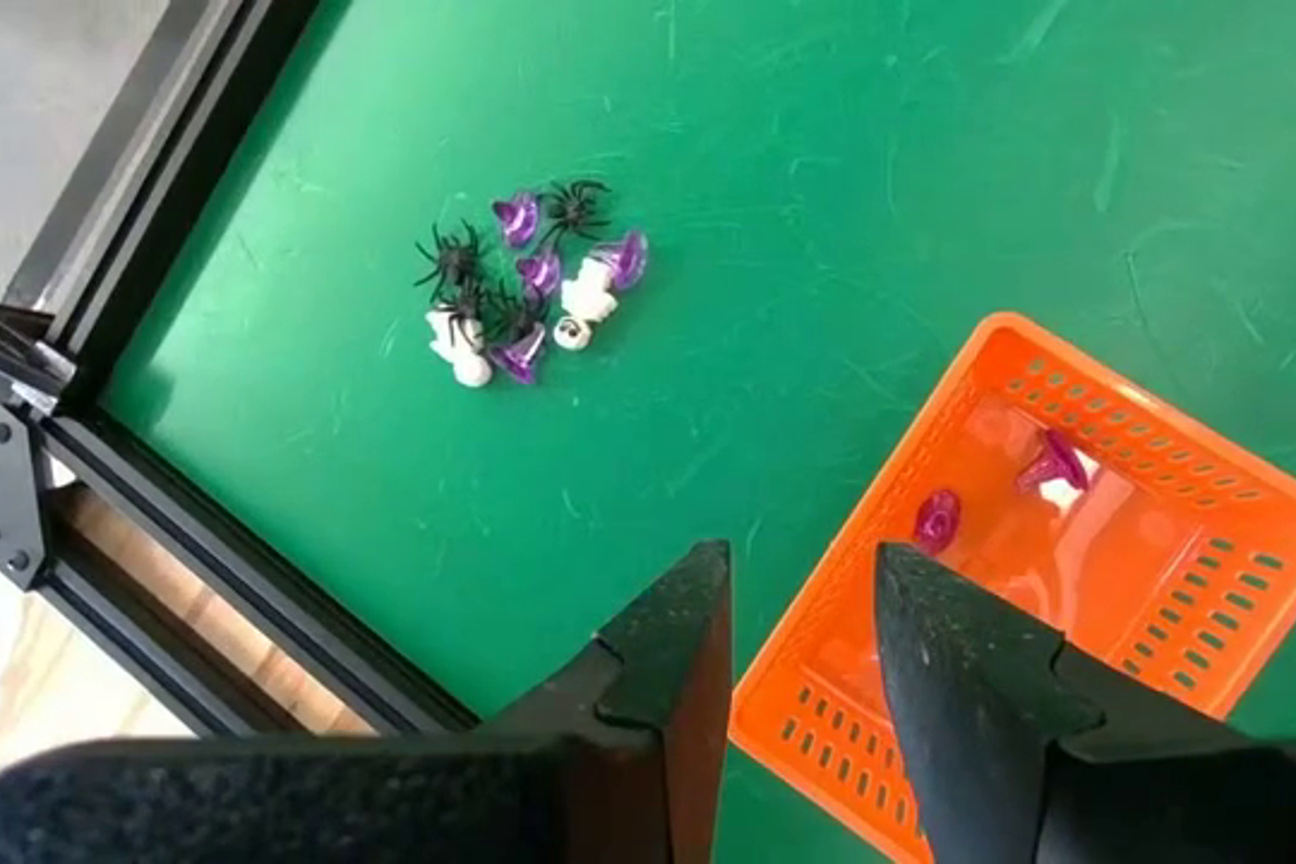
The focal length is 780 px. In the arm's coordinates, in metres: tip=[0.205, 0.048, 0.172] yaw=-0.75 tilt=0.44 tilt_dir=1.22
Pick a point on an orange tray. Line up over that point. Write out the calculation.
Orange tray: pixel (1153, 558)
Going straight down, the gripper lands at: (845, 526)
Error right in the picture ≈ 0.101 m
Error up in the picture ≈ -0.013 m
Picture right, in the arm's axes = (cos(yaw), sin(yaw)) = (cos(-0.75), sin(-0.75)) = (0.732, -0.682)
Picture up, in the arm's axes = (-sin(yaw), cos(yaw)) = (0.682, 0.732)
Move = error right * picture right + error up * picture up = 0.101 * (0.732, -0.682) + (-0.013) * (0.682, 0.732) = (0.065, -0.078) m
Goal = tip + move = (0.205, 0.048) + (0.065, -0.078) = (0.270, -0.030) m
Length of the move = sqrt(0.065^2 + (-0.078)^2) = 0.102 m
Lined up already (within 0.02 m)? 0.102 >= 0.02, so no
